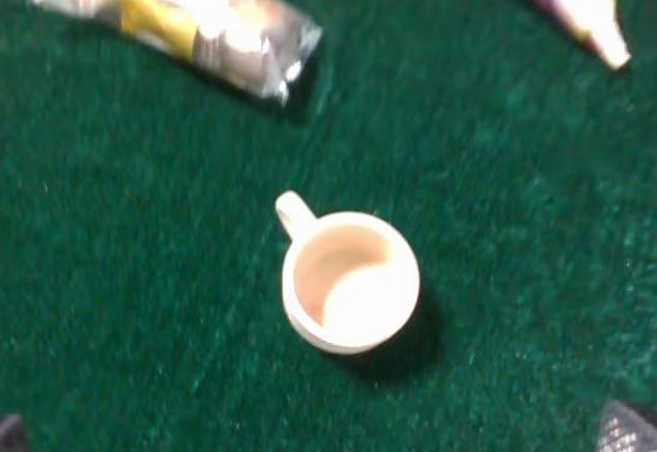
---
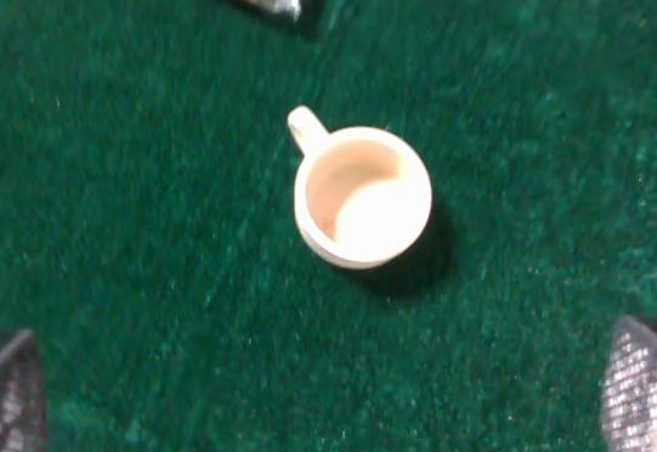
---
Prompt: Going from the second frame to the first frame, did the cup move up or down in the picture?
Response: down

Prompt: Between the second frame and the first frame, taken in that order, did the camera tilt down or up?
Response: up

